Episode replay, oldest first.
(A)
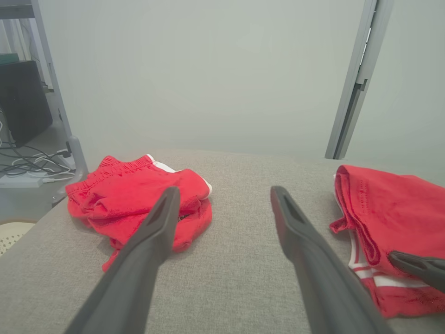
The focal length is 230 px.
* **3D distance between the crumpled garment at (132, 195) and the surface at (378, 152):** 82 cm
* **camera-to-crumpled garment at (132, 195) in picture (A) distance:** 25 cm
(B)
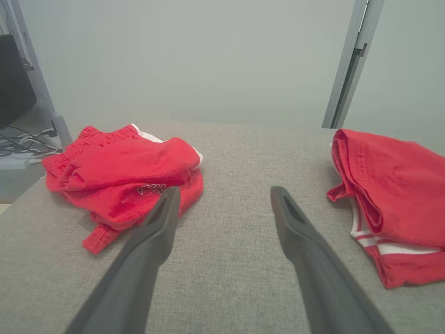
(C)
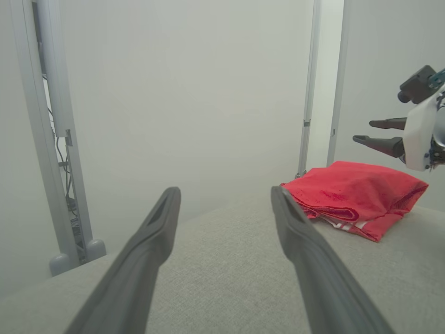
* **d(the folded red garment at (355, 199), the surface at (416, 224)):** 10 cm
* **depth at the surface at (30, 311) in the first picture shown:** 20 cm
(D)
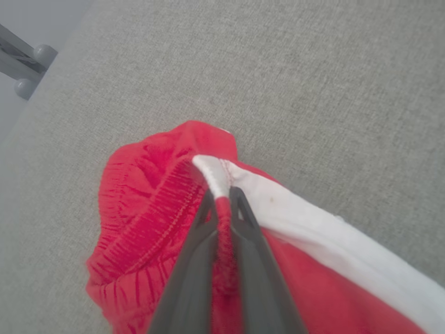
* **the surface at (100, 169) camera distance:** 16 cm
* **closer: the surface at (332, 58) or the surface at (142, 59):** the surface at (332, 58)
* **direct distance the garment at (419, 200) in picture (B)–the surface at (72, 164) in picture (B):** 35 cm
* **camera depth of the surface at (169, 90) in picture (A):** 77 cm
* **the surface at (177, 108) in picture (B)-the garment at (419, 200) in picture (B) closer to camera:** the garment at (419, 200) in picture (B)
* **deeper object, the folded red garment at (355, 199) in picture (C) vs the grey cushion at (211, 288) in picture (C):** the folded red garment
